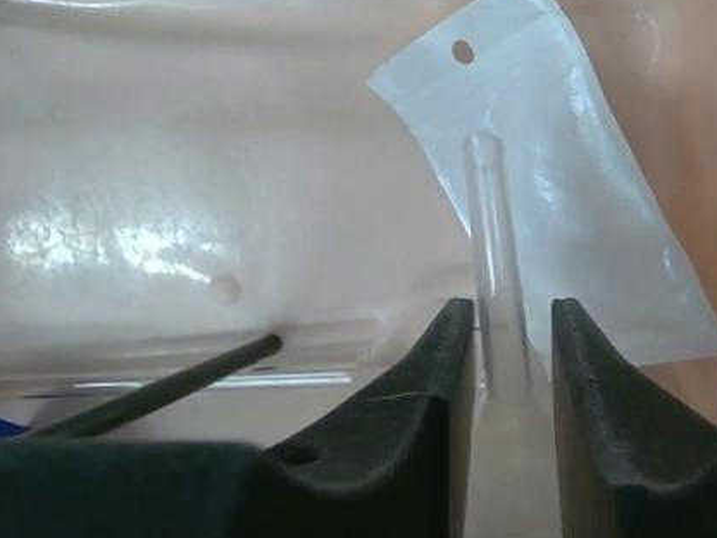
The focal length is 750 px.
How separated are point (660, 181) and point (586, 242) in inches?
1.08

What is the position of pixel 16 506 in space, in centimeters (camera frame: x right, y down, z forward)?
(-1.5, 1.1, 3.8)

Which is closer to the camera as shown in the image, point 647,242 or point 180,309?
point 647,242

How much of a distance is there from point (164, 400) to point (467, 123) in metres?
0.110

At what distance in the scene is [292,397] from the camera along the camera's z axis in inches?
8.41

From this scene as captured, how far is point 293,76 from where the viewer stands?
19.9 cm

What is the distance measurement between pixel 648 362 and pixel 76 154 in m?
0.155

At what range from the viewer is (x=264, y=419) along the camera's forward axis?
0.707 ft

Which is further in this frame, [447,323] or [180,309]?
[180,309]

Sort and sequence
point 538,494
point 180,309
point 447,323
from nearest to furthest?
1. point 447,323
2. point 538,494
3. point 180,309

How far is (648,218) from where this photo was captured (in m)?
0.171

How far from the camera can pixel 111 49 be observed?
0.670 ft

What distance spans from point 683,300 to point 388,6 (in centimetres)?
10.4

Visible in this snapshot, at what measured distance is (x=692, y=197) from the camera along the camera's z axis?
174mm

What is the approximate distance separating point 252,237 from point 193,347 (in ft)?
0.111

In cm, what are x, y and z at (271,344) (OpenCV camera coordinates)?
(-2.2, 2.0, 21.1)

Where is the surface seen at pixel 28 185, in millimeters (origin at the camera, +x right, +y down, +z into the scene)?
(-83, -22, 213)

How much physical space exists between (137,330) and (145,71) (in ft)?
0.222

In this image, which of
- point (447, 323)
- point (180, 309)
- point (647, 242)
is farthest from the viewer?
point (180, 309)

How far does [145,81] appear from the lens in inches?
8.06

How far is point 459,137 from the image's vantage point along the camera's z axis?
7.50 inches

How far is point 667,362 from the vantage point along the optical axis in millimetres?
176

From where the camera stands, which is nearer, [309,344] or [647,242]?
[647,242]
